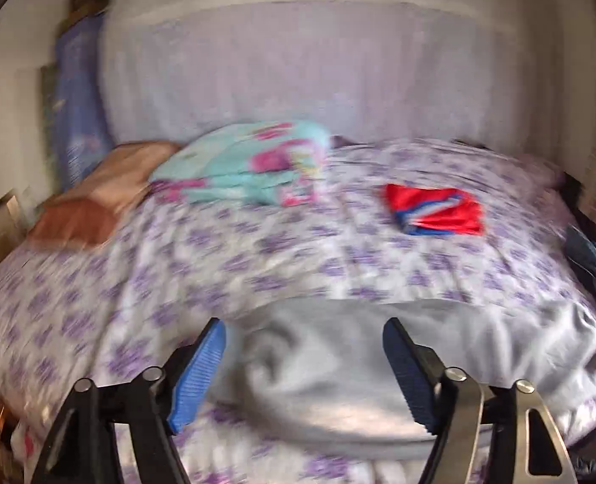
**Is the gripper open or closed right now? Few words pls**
Open, jaws apart

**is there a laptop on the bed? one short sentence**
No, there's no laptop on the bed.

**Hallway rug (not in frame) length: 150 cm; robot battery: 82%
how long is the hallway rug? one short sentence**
The hallway rug is 150 cm long.

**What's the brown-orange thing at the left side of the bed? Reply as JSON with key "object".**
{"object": "pillow"}

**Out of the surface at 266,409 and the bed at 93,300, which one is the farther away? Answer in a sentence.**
The farther one is the bed at 93,300.

